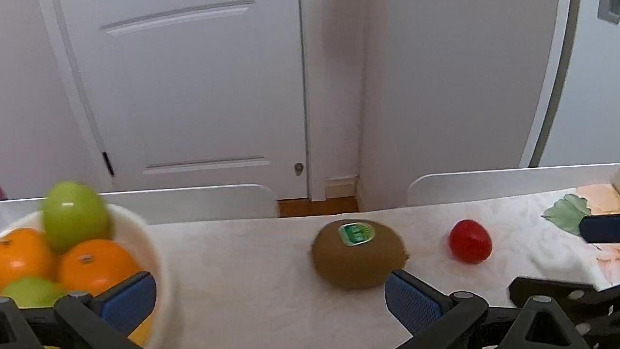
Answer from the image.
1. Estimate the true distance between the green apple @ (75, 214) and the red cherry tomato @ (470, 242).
~27.1 centimetres
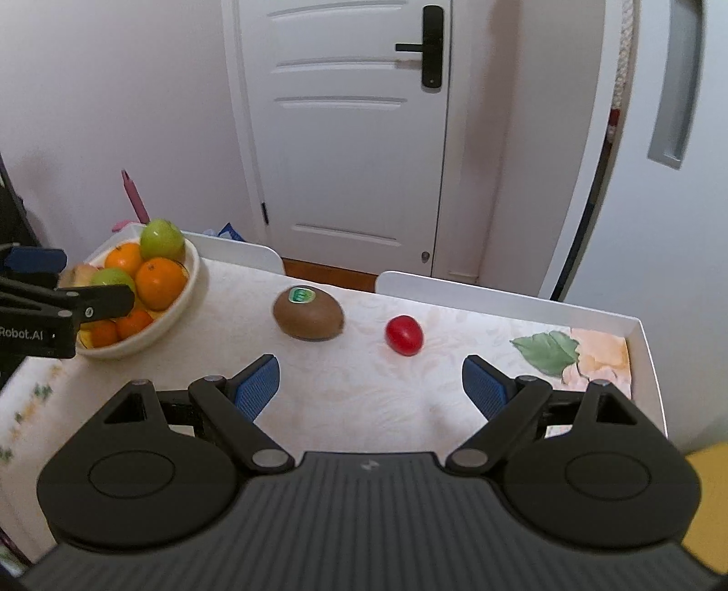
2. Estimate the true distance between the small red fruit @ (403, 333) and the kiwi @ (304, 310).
~8.3 centimetres
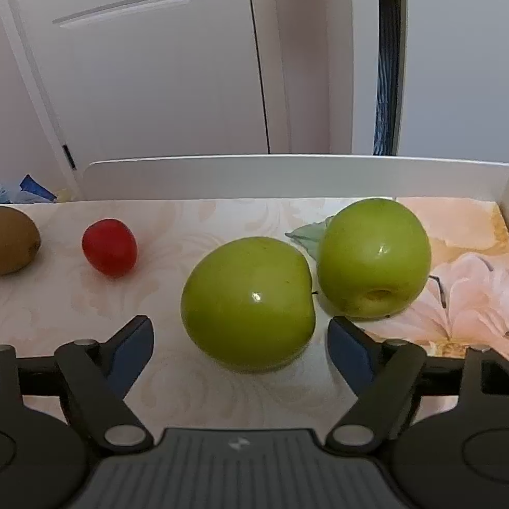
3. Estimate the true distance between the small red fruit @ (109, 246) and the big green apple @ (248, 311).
~9.8 centimetres
